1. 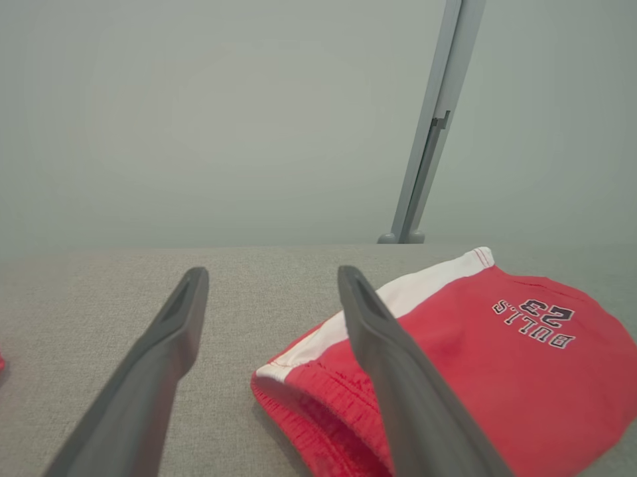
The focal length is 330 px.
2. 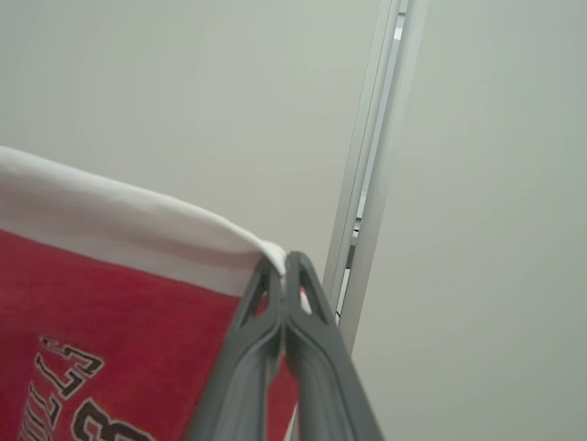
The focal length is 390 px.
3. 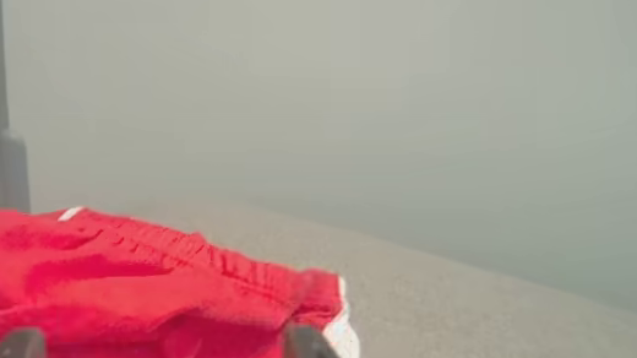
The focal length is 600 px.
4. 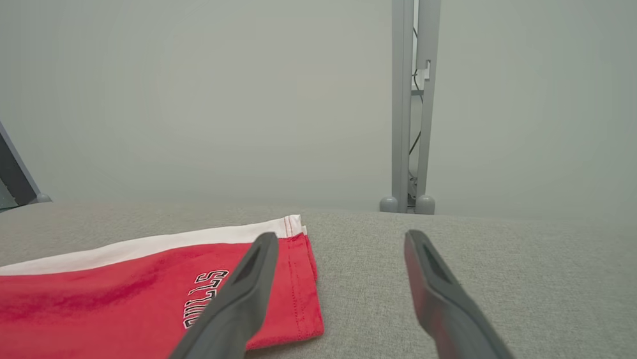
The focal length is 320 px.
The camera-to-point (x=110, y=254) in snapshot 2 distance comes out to 12 centimetres.
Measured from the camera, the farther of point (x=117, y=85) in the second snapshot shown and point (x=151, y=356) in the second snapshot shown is point (x=117, y=85) in the second snapshot shown.
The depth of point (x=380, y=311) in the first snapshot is 9 centimetres.
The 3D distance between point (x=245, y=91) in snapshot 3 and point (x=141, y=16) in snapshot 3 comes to 14 centimetres.
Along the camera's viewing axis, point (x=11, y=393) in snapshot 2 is 13 centimetres out.
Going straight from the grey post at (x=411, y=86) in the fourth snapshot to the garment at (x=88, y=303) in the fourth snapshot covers 56 centimetres.
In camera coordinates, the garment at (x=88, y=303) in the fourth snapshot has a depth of 24 centimetres.
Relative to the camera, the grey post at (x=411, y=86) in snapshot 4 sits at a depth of 59 centimetres.
